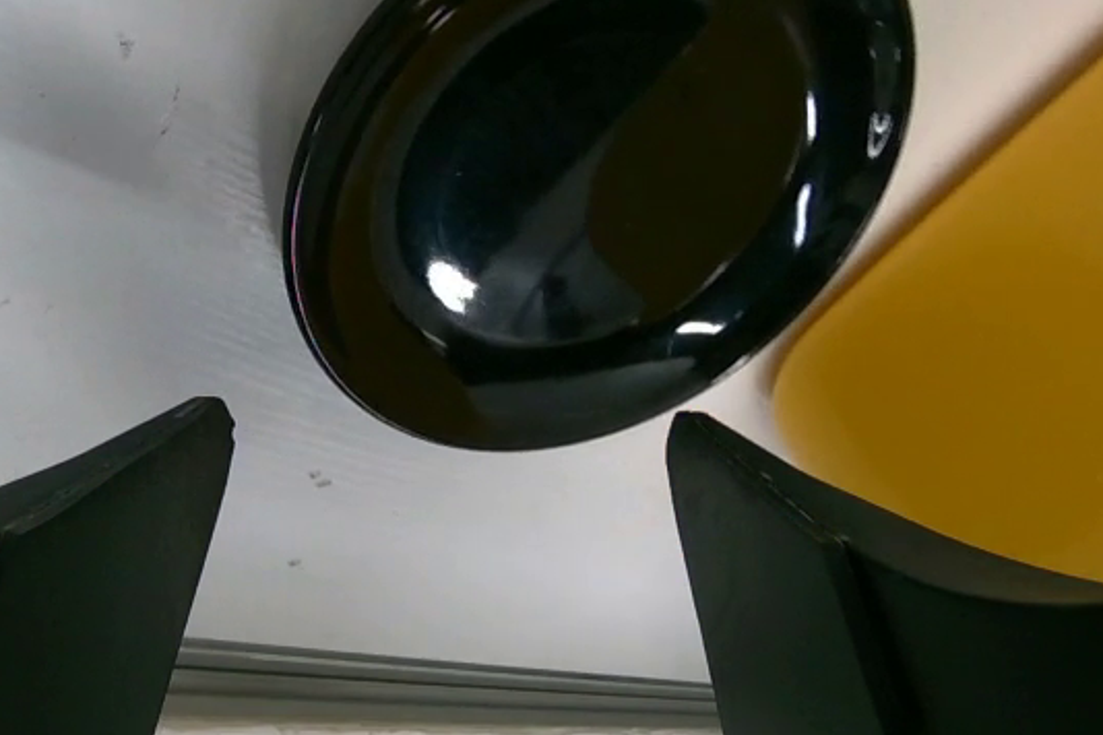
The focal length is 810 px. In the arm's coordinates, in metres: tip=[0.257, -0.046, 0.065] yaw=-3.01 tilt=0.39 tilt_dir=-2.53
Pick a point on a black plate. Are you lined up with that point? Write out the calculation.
Black plate: at (597, 147)
Where the gripper would land: (385, 288)
Offset right in the picture ~ 0.051 m
Offset up in the picture ~ 0.024 m
Picture right, in the arm's axes = (cos(yaw), sin(yaw)) = (cos(-3.01), sin(-3.01)) = (-0.991, -0.131)
Picture up, in the arm's axes = (-sin(yaw), cos(yaw)) = (0.131, -0.991)
Move = offset right * picture right + offset up * picture up = 0.051 * (-0.991, -0.131) + 0.024 * (0.131, -0.991) = (-0.047, -0.030) m
Target = tip + move = (0.257, -0.046) + (-0.047, -0.030) = (0.210, -0.076) m
Length of the move = sqrt((-0.047)**2 + (-0.030)**2) = 0.056 m
Lined up (within 0.02 m)? 0.056 >= 0.02, so no
